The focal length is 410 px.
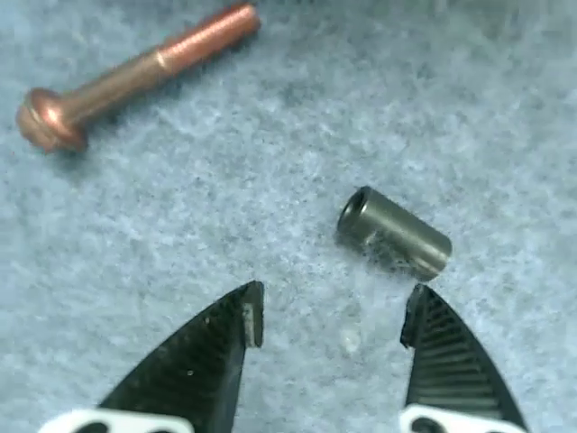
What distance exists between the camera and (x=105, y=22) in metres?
0.117

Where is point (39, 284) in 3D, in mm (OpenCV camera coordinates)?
(-96, 25, 150)

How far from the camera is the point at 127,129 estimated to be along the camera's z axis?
0.128 metres

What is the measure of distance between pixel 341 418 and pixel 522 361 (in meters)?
0.077

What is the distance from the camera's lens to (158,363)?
0.089 metres

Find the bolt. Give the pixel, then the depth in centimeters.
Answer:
[136,78], 11.5 centimeters

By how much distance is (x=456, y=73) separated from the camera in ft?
0.397

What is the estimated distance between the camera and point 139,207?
5.43 inches

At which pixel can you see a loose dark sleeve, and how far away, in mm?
(394,235), 130 mm

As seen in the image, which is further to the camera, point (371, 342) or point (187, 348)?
point (371, 342)

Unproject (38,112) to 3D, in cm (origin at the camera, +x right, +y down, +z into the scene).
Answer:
(-7.2, -2.9, 11.3)

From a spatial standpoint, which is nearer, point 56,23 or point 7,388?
point 56,23

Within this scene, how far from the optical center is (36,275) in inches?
5.85

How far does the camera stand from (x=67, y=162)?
0.132 metres

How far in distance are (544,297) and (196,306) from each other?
12.8cm

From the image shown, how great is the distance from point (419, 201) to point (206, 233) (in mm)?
74

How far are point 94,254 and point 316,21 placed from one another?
10.8 centimetres

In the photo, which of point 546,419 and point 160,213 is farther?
point 546,419

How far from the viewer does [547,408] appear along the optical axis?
17.1cm
